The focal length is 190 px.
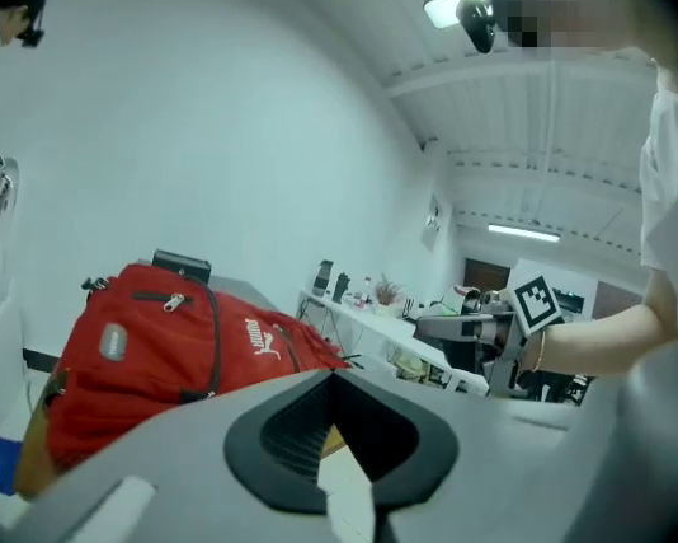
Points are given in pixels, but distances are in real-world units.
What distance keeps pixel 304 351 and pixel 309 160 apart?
114.3cm

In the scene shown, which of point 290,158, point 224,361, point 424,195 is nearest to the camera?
point 224,361

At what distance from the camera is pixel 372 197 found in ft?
5.29

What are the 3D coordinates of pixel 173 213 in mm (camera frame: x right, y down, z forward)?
(-761, -280, 692)

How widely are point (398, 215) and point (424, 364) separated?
1551mm

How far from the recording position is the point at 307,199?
1189mm

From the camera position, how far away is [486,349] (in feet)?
0.74

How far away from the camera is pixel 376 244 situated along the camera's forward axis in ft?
5.88

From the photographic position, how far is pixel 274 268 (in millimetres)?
1143

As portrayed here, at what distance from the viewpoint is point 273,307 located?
0.80 m

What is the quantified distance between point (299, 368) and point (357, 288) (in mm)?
1456

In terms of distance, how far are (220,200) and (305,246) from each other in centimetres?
59.6

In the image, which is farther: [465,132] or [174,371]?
[465,132]

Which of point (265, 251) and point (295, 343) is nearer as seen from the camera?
point (295, 343)

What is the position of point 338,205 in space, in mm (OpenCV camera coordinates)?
(-2, -487, 1375)

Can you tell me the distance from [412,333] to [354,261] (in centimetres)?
79.3

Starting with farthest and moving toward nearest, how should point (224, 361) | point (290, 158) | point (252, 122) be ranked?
point (290, 158) > point (252, 122) > point (224, 361)

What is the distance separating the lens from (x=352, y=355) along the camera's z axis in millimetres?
1780

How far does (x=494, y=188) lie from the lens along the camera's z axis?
7.792 ft

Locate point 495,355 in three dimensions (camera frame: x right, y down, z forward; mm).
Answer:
(217, 112, 212)

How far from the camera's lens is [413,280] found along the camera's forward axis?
2.10 m

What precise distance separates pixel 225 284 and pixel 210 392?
79.0 centimetres

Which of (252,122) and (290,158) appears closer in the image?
(252,122)
